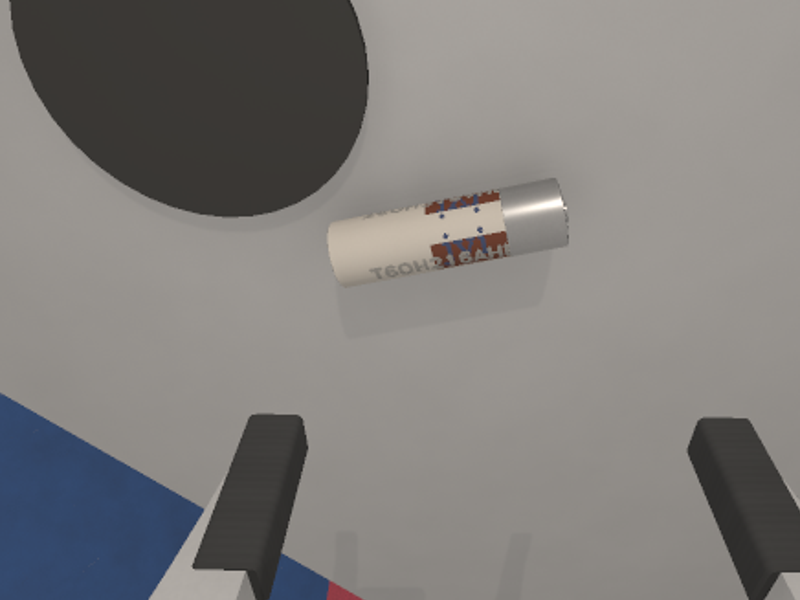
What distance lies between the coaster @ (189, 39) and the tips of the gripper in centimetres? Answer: 12.5 cm
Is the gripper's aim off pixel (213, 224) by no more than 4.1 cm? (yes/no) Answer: no
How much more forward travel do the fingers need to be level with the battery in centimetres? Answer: 7.1 cm
